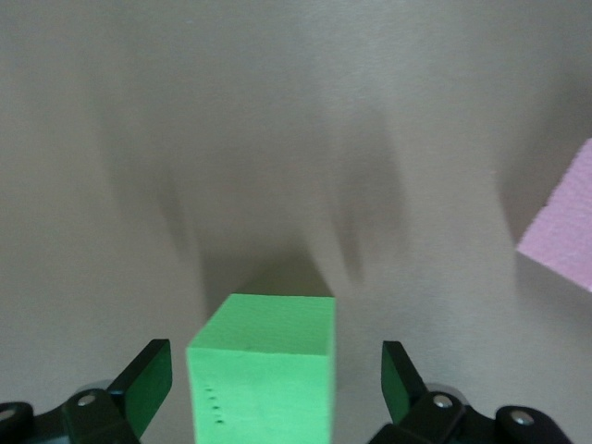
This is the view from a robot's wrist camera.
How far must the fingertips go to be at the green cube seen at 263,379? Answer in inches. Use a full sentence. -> Distance from the claw tips to the green cube seen at 263,379 is estimated at 0.7 inches.
